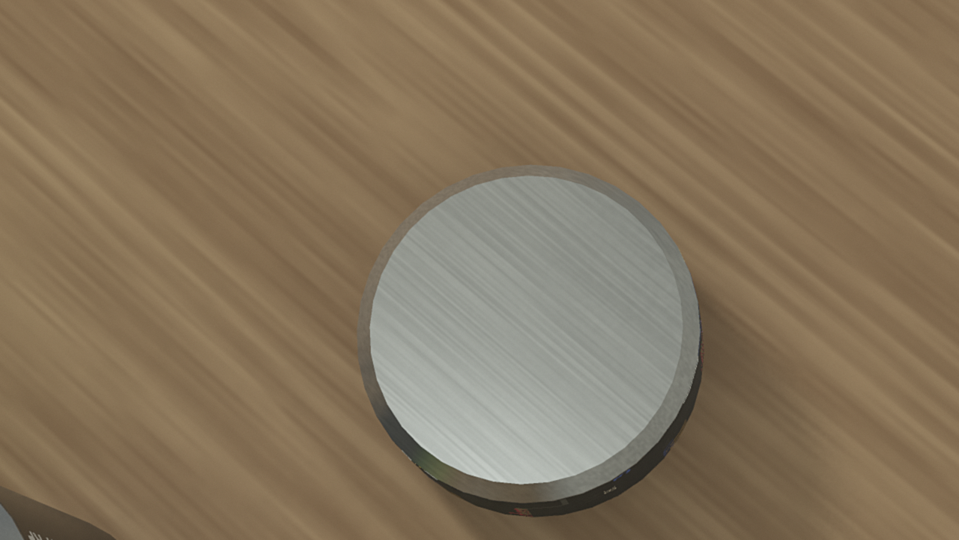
<question>Quick one: depth of pixel (342, 485)? No need to be exact.</question>
<answer>Roughly 57 centimetres.</answer>
<question>From this vantage point, how far off is the can at (531, 340)? No need to be exact.</question>
<answer>Roughly 54 centimetres.</answer>
<question>Say whether pixel (465, 315) is located less than 80 centimetres from the camera that shot this. Return a boolean.</question>
<answer>True</answer>
<question>How far back from the lens is pixel (500, 244)? No need to be exact.</question>
<answer>Roughly 54 centimetres.</answer>
<question>Give me the range from the camera to pixel (105, 1). No need to be exact.</question>
<answer>Roughly 61 centimetres.</answer>
<question>Need depth of pixel (556, 303) from the camera. No need to be exact.</question>
<answer>Roughly 54 centimetres.</answer>
